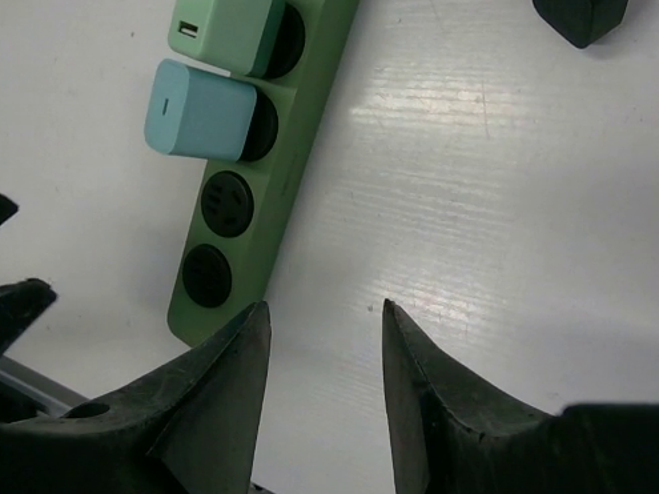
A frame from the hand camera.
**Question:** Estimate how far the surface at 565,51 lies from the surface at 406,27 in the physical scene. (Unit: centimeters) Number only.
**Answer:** 7.6

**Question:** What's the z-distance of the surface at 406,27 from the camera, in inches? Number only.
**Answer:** 10.1

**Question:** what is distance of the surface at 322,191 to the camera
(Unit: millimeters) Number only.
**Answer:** 291

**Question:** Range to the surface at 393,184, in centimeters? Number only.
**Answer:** 26.9

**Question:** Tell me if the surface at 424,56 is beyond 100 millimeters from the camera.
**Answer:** Yes.

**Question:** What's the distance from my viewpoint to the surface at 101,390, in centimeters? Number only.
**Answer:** 41.6

